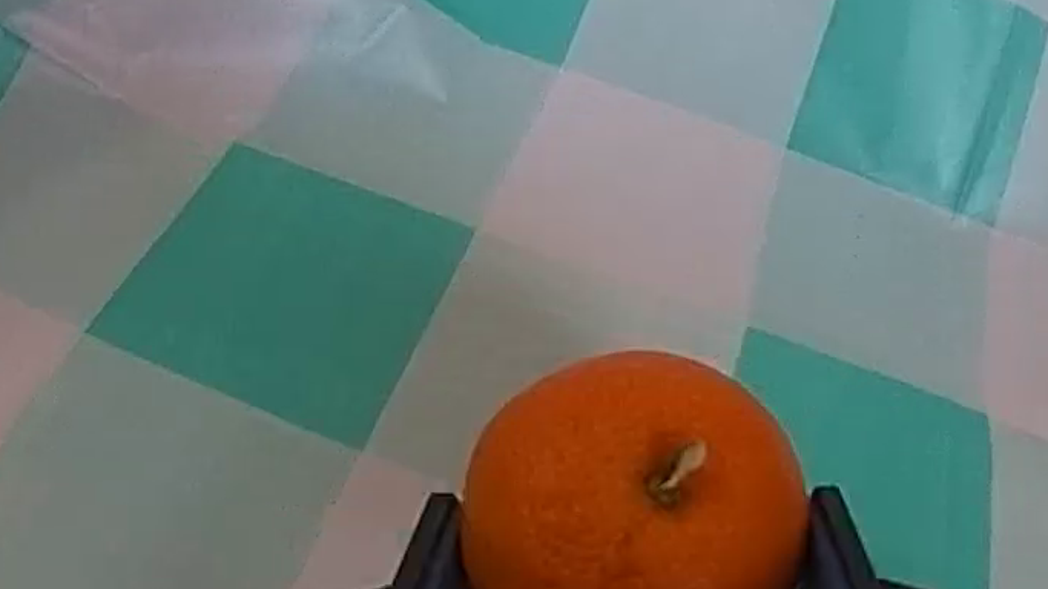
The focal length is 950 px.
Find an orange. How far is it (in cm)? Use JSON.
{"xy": [629, 493], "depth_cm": 10.0}
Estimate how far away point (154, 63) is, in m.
0.19
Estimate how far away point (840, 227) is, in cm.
21.7
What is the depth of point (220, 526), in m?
0.13
